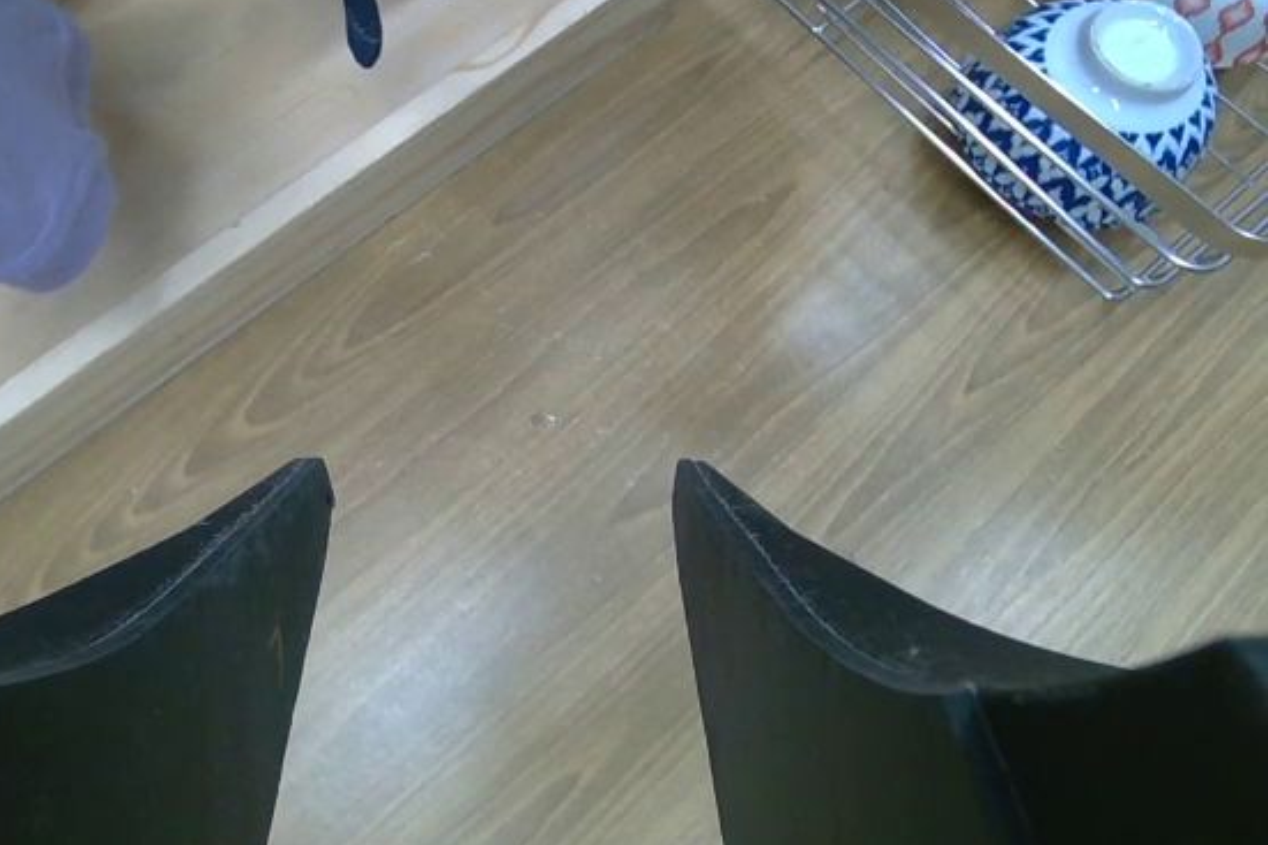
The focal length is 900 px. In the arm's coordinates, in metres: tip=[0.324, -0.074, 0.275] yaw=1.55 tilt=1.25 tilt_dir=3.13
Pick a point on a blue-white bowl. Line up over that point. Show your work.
Blue-white bowl: at (1126, 58)
Spot straight below the gripper: (535, 627)
Error right in the image ≈ 0.254 m
Error up in the image ≈ 0.225 m
Image right, in the arm's axes = (cos(yaw), sin(yaw)) = (cos(1.55), sin(1.55)) = (0.021, 1.000)
Image up, in the arm's axes = (-sin(yaw), cos(yaw)) = (-1.000, 0.021)
Move = error right × image right + error up × image up = 0.254 × (0.021, 1.000) + 0.225 × (-1.000, 0.021) = (-0.220, 0.259) m
Target = tip + move = (0.324, -0.074) + (-0.220, 0.259) = (0.104, 0.185) m
Distance to move = √((-0.220)² + 0.259²) = 0.340 m
Already lined up (within 0.02 m)? 0.340 ≥ 0.02, so no
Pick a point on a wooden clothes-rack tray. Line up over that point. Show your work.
Wooden clothes-rack tray: at (263, 150)
Spot straight below the gripper: (535, 627)
Error right in the image ≈ -0.140 m
Error up in the image ≈ 0.234 m
Image right, in the arm's axes = (cos(yaw), sin(yaw)) = (cos(1.55), sin(1.55)) = (0.021, 1.000)
Image up, in the arm's axes = (-sin(yaw), cos(yaw)) = (-1.000, 0.021)
Move = error right × image right + error up × image up = -0.140 × (0.021, 1.000) + 0.234 × (-1.000, 0.021) = (-0.237, -0.135) m
Target = tip + move = (0.324, -0.074) + (-0.237, -0.135) = (0.087, -0.209) m
Distance to move = √((-0.237)² + (-0.135)²) = 0.273 m
Already lined up (within 0.02 m)? 0.273 ≥ 0.02, so no
